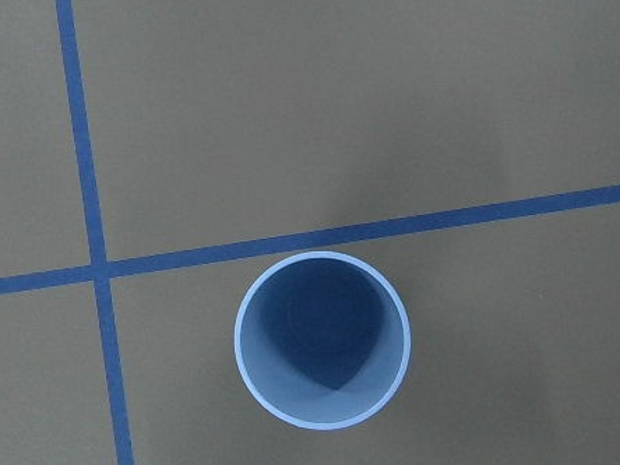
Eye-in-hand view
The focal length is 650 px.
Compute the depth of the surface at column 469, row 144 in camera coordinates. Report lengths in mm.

392 mm

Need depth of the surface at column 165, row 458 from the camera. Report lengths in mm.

404 mm

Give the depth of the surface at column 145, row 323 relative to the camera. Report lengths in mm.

403 mm

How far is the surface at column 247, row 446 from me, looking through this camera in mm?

401 mm

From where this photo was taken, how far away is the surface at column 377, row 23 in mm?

394 mm

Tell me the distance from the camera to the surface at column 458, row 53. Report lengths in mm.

391 mm

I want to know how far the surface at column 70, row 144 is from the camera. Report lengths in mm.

405 mm

